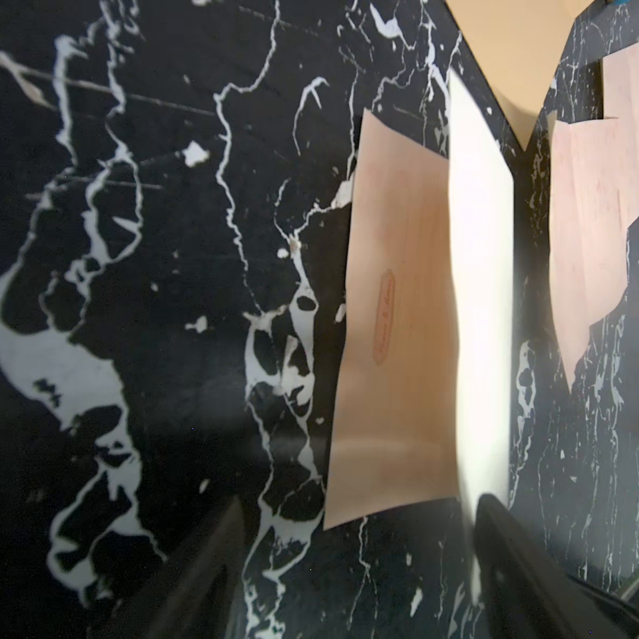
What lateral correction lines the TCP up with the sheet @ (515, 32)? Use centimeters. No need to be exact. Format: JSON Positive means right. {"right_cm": 9}
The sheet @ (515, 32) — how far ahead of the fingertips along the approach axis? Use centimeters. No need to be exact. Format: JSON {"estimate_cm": 18}
